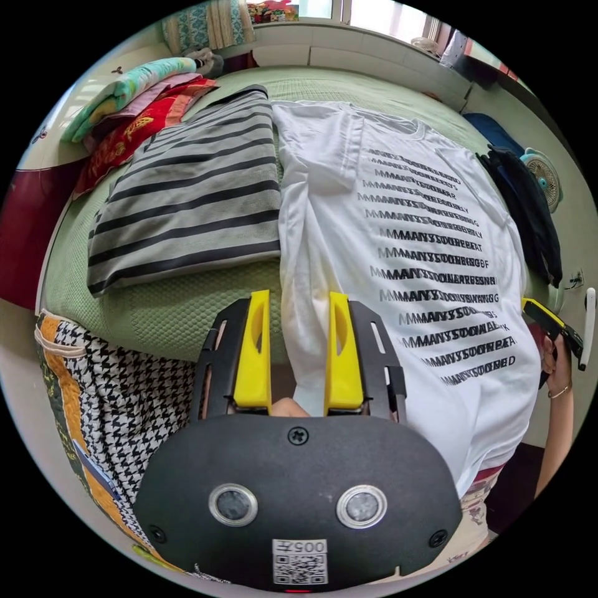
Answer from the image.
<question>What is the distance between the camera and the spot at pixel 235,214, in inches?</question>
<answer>7.9 inches.</answer>
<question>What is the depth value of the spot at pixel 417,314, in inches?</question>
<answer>8.3 inches.</answer>
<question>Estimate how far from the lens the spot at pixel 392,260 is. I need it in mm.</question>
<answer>218 millimeters.</answer>
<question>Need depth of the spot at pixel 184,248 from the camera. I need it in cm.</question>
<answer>18.6 centimeters.</answer>
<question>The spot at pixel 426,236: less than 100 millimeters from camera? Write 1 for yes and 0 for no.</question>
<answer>0</answer>
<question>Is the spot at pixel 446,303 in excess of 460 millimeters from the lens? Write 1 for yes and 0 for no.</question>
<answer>0</answer>
